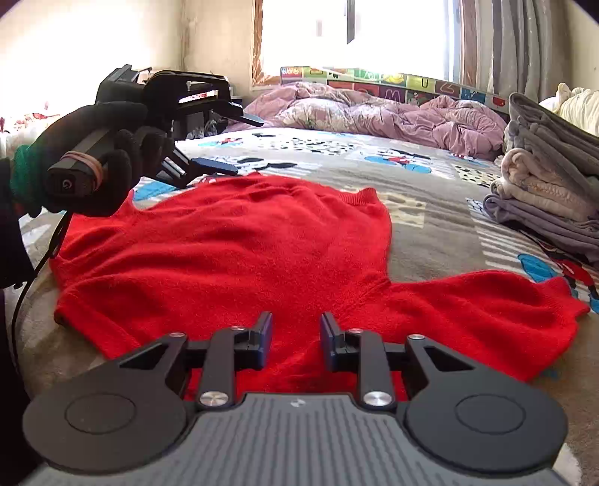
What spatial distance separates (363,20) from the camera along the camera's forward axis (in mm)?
1368

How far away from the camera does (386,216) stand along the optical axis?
333 millimetres

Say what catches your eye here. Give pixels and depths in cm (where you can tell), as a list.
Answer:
- bright window (359,33)
- rumpled pink quilt (374,111): 132.3 cm
- cartoon-print blanket (423,194): 45.9 cm

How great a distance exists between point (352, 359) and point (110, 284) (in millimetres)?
205

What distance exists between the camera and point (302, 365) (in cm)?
15.4

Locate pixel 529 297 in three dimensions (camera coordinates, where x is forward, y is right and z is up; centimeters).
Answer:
(18.5, 21.3, -4.0)

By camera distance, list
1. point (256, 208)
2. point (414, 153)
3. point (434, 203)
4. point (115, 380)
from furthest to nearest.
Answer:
point (414, 153) > point (434, 203) > point (256, 208) > point (115, 380)

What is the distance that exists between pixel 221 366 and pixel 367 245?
0.22 m

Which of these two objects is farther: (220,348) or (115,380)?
(220,348)

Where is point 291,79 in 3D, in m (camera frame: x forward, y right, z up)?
(1.648, -0.028, 1.190)

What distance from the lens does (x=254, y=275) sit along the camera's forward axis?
0.23m

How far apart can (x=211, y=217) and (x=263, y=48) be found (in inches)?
78.87

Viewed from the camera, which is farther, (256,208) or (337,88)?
(337,88)

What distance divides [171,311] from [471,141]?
1.40 meters

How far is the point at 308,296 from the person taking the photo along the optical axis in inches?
8.25

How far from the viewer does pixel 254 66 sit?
173.1 centimetres

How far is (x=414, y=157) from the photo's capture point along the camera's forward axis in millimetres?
827

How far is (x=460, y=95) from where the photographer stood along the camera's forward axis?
127.8 centimetres
